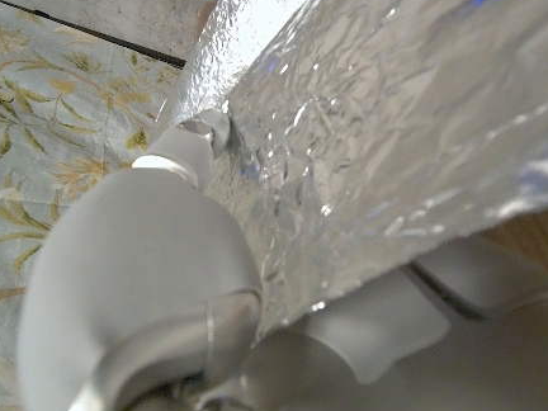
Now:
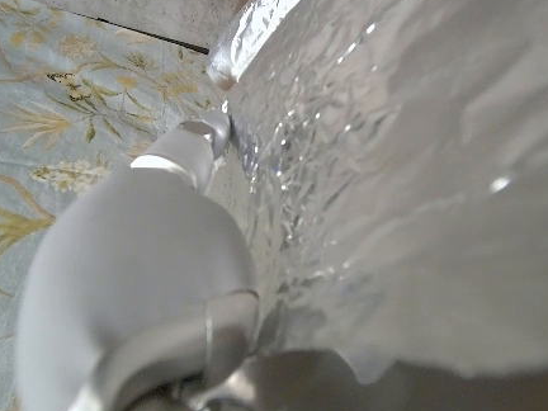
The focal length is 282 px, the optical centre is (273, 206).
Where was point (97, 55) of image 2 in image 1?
[27, 52]
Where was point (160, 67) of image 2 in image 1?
[108, 72]
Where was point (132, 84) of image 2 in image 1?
[69, 89]
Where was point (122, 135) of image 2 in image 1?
[47, 149]
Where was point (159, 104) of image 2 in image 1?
[101, 114]
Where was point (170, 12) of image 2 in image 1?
[127, 11]
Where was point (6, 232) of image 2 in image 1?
out of view
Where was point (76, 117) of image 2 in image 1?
out of view
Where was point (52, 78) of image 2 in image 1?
out of view
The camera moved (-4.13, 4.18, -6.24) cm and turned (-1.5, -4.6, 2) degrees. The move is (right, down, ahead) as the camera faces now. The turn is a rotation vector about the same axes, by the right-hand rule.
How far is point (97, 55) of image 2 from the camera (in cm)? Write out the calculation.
Match in image 1: (27, 52)
Lens distortion: small, but non-square pixels can throw off triangulation
Estimated depth ≈ 63.8 cm
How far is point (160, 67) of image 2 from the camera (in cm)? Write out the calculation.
Match in image 1: (108, 72)
Lens distortion: small, but non-square pixels can throw off triangulation
Estimated depth ≈ 70.4 cm
